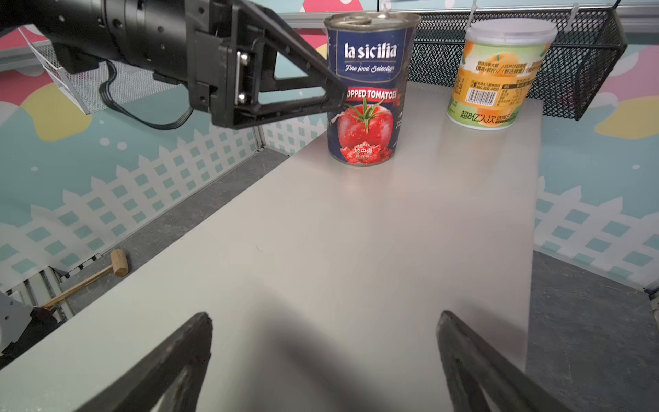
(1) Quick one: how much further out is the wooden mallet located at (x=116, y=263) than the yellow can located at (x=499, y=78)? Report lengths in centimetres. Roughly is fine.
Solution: 34
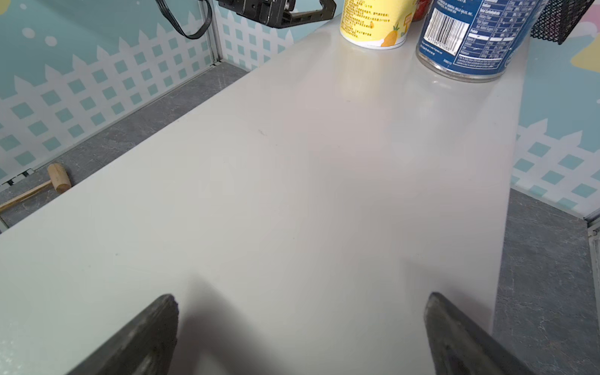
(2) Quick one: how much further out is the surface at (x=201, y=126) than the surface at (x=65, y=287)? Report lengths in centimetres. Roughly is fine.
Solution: 6
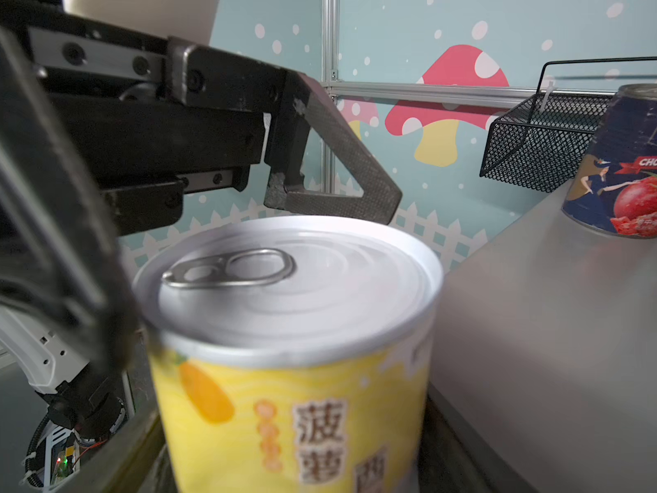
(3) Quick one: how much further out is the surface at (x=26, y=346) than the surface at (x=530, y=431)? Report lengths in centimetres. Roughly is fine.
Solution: 15
